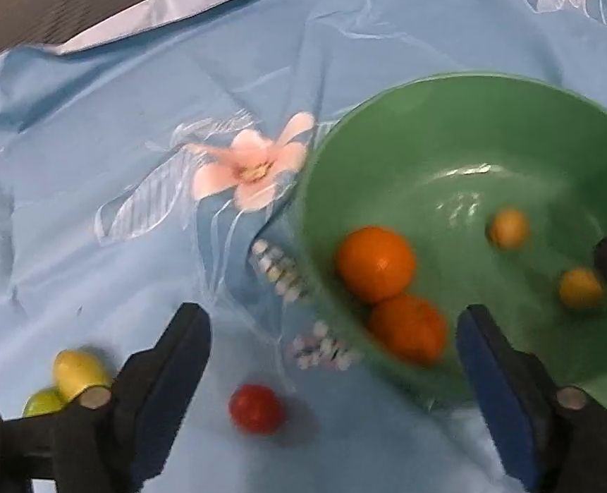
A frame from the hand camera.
<question>depth of the surface at (x=549, y=73)</question>
<answer>0.355 m</answer>
<question>Could you estimate how far the surface at (x=151, y=53) is from the camera?</question>
<answer>0.476 m</answer>
<question>Which one is more distant from the lens: the surface at (x=195, y=50) or the surface at (x=233, y=133)?</question>
<answer>The surface at (x=195, y=50)</answer>
<question>What's the camera's distance to the surface at (x=53, y=158)?</question>
<answer>0.386 m</answer>
<question>How do the surface at (x=161, y=247) and the surface at (x=317, y=458) compare, which is closer to the camera?</question>
<answer>The surface at (x=317, y=458)</answer>
<question>Checking: how far is the surface at (x=195, y=50) from the surface at (x=53, y=158)?</question>
<answer>0.203 m</answer>
